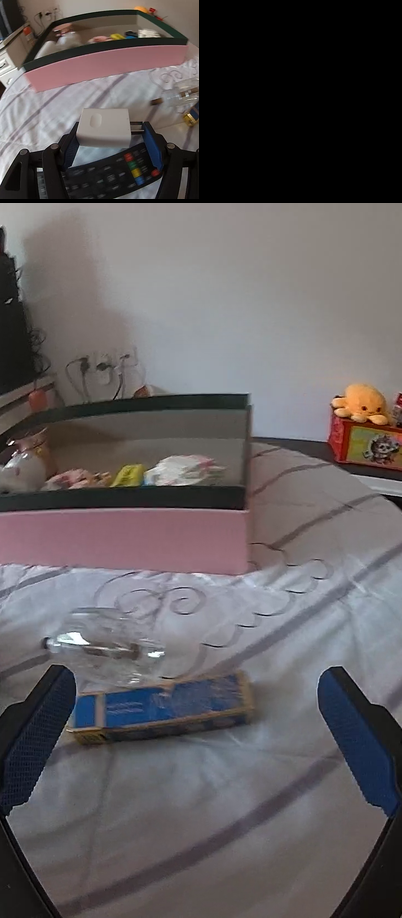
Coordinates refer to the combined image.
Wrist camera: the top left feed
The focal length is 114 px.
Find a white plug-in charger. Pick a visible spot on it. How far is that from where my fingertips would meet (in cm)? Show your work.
Where the fingertips would meet: pixel (111, 124), depth ≈ 13.1 cm
White plug-in charger: pixel (104, 129), depth ≈ 9.6 cm
Forward = object depth - fingertip depth = 9.6 - 13.1 = -3.5 cm
Right of the fingertips ≈ -0.6 cm
Down from the fingertips ≈ -0.4 cm
Straight-line distance = √(forward² + right² + down²) = √((-3.5)² + (-0.6)² + (-0.4)²) = 3.6 cm
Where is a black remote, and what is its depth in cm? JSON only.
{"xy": [110, 177], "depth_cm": 8.1}
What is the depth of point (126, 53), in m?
0.150
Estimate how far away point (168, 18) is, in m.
1.084
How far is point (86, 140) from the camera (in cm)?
9.4
